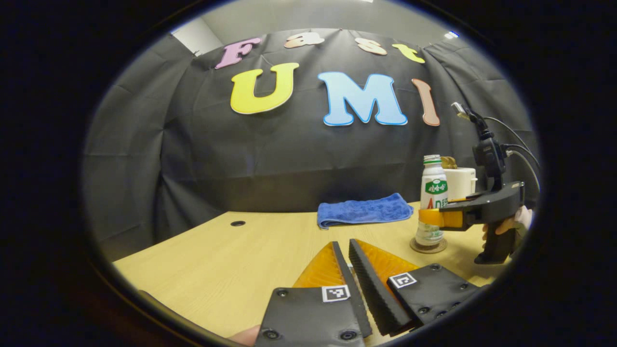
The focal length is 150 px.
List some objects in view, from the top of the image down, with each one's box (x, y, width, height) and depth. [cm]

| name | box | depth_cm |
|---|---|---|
| yellow letter U | [230, 63, 69, 51] | 59.5 |
| blue letter M | [318, 72, 89, 54] | 54.5 |
| white container | [415, 155, 33, 91] | 20.5 |
| blue towel | [318, 193, 95, 37] | 46.7 |

